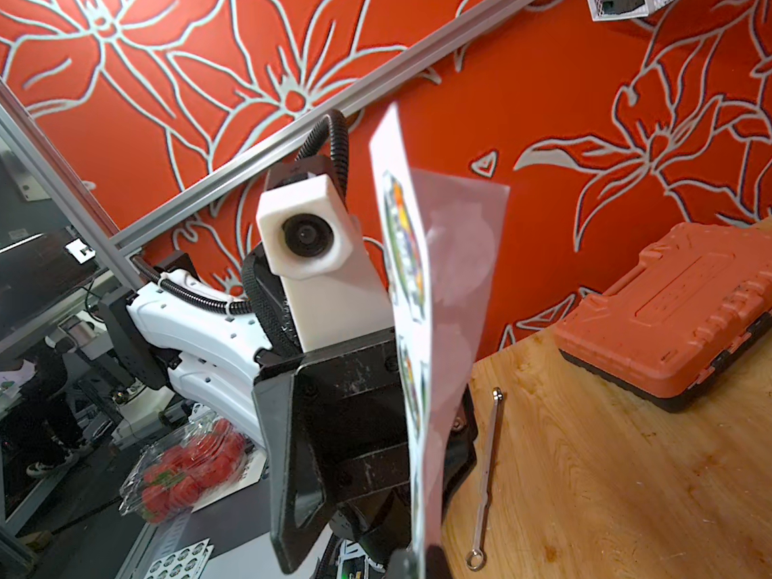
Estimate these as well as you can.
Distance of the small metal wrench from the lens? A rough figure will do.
about 47 centimeters
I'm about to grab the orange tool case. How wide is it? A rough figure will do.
about 27 centimeters
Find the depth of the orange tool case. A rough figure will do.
about 52 centimeters
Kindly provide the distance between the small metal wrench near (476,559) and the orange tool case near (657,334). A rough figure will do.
about 31 centimeters
